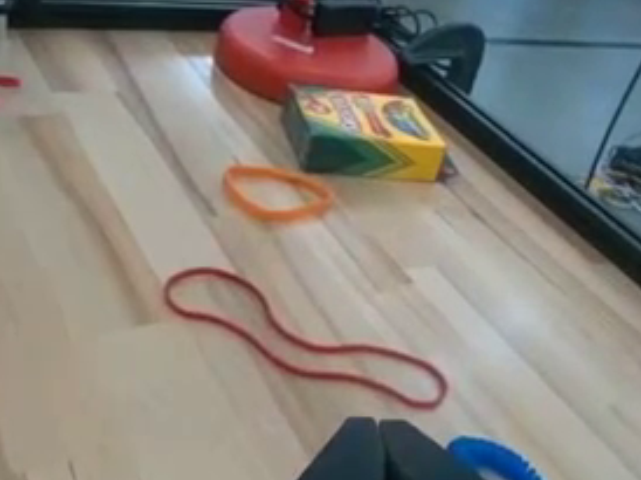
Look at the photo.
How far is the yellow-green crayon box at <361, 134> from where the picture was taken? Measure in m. Estimated at 0.492 metres.
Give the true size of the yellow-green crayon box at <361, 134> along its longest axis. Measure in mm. 107 millimetres, roughly.
